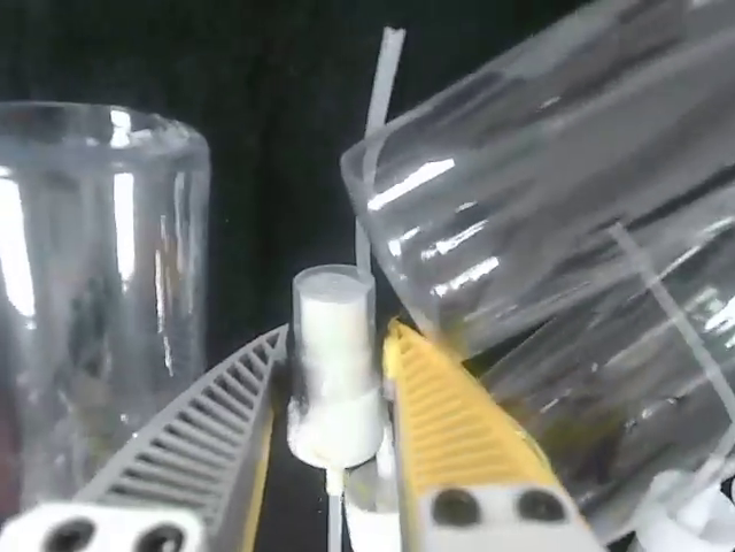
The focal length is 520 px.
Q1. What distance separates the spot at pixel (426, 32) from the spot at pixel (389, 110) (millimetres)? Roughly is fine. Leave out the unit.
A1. 17

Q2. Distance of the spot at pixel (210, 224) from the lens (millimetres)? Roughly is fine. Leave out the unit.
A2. 122

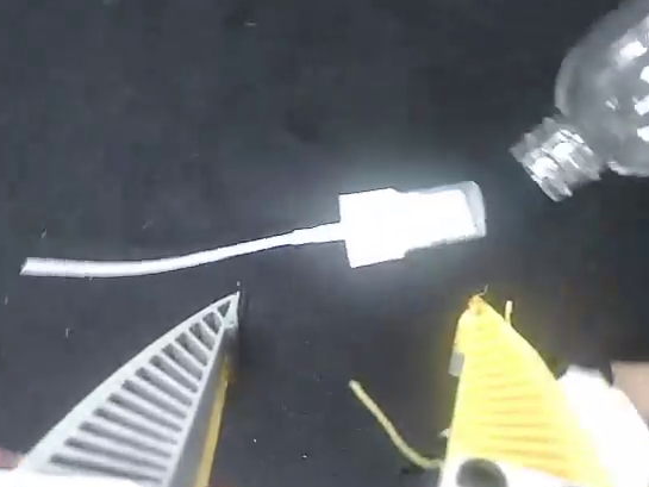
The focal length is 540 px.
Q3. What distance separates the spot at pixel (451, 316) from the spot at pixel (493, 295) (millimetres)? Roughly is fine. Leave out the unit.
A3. 17

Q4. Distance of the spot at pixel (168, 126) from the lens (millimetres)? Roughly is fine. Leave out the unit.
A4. 203

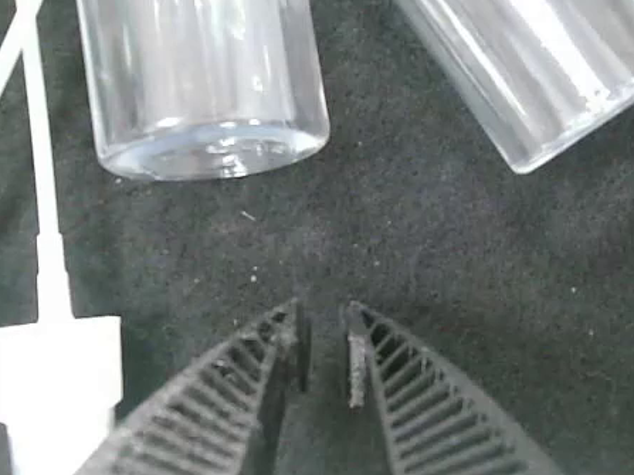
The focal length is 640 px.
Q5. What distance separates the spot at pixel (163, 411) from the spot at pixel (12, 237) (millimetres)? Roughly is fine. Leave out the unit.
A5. 66

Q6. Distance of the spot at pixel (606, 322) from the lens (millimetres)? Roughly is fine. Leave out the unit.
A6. 134

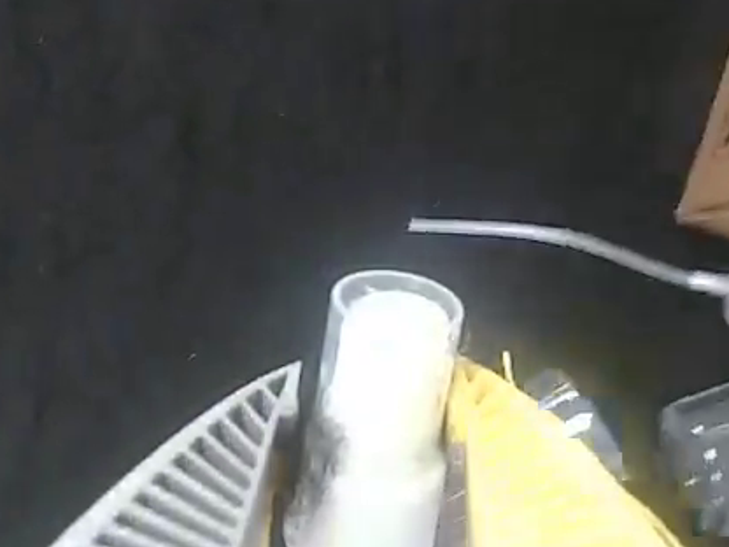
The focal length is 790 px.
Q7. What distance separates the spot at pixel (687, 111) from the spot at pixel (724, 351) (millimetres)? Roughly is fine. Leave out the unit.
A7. 81

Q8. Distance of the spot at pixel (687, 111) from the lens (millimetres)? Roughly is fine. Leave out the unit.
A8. 264

